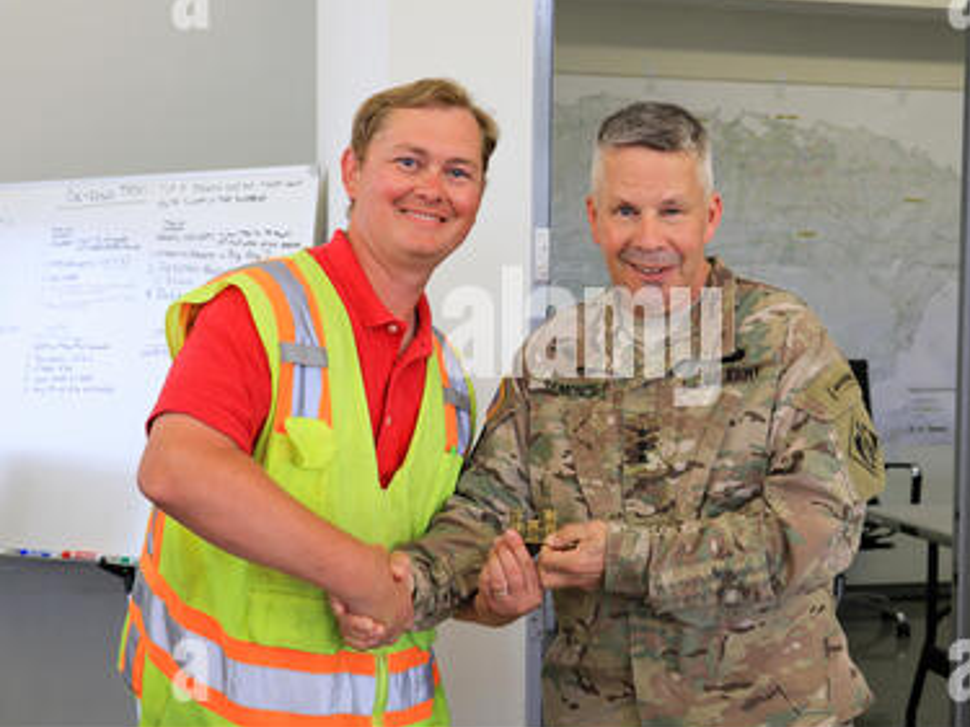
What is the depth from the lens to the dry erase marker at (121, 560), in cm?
297.3
